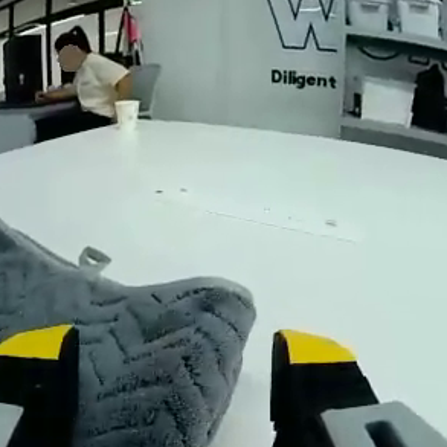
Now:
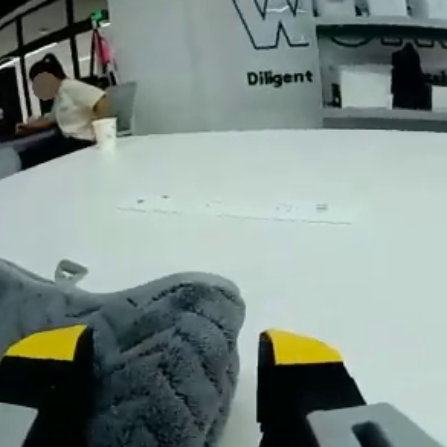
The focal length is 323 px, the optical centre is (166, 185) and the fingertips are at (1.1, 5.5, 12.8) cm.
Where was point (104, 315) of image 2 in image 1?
[129, 307]
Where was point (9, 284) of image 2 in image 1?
[34, 265]
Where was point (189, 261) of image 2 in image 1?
[207, 263]
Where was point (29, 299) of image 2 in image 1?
[56, 283]
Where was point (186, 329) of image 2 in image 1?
[206, 328]
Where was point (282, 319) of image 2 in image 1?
[288, 327]
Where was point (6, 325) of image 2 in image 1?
[35, 307]
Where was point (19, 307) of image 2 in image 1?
[47, 290]
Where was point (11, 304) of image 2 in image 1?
[38, 286]
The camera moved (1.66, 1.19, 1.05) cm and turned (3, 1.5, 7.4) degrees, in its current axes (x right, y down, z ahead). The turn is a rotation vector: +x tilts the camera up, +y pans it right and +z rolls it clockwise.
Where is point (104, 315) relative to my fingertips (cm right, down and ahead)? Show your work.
Same point in image 1: (129, 307)
Lens distortion: too large to triangulate
Depth by eye ≈ 13.8 cm
Right of the camera ≈ -2.8 cm
Down from the camera ≈ 5.9 cm
Offset = (right, down, depth) - fingertips = (-2.8, 5.9, 13.8) - (1.1, 5.5, 12.8) = (-3.9, 0.4, 1.0) cm
If I closed now, would that point be between the fingertips? maybe
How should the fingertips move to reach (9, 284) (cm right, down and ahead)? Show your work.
Same point in image 1: (34, 265)
Lens distortion: too large to triangulate
Depth by eye ≈ 17.9 cm
Right of the camera ≈ -9.8 cm
Down from the camera ≈ 6.2 cm
Offset = (right, down, depth) - fingertips = (-9.8, 6.2, 17.9) - (1.1, 5.5, 12.8) = (-10.9, 0.7, 5.1) cm
If I closed now, would that point be between the fingertips? no
